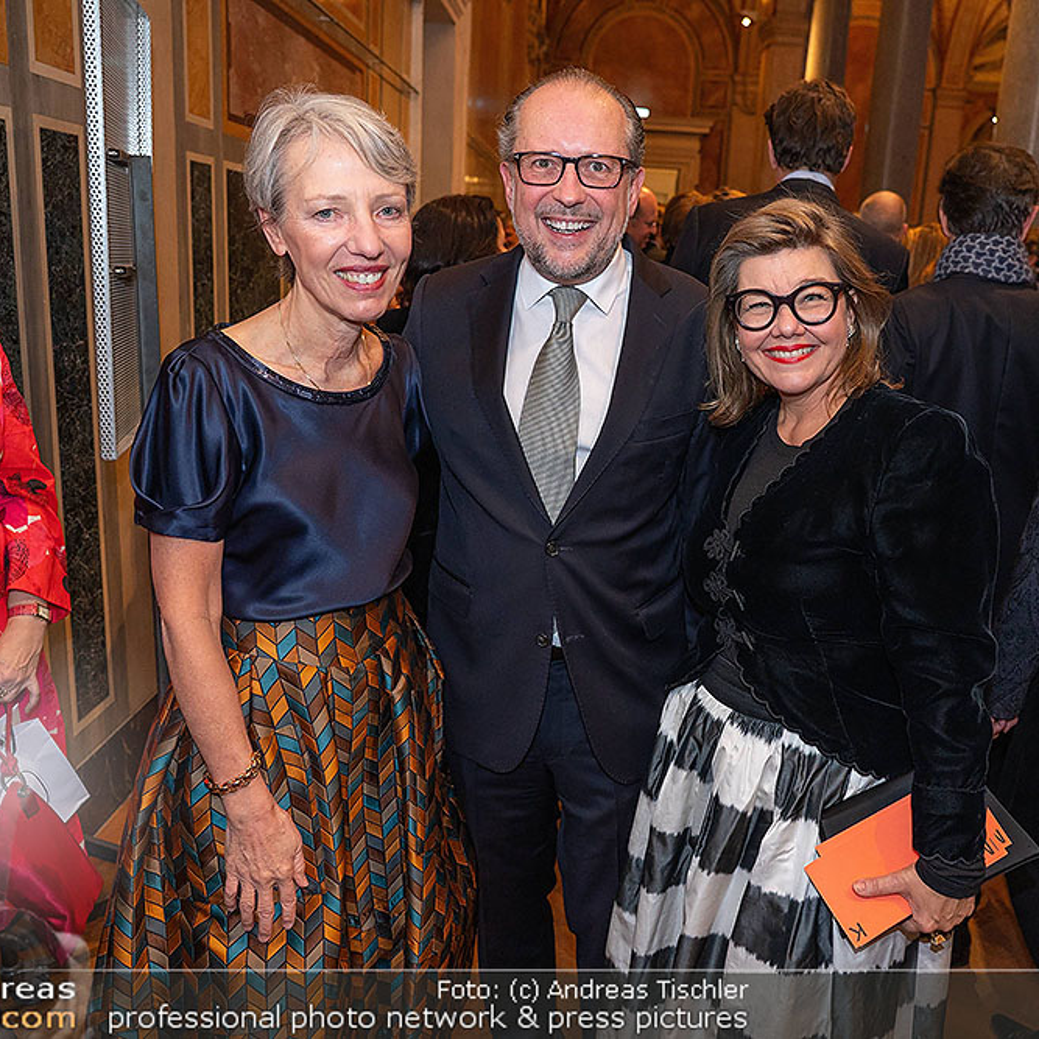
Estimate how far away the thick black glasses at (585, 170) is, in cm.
131.8
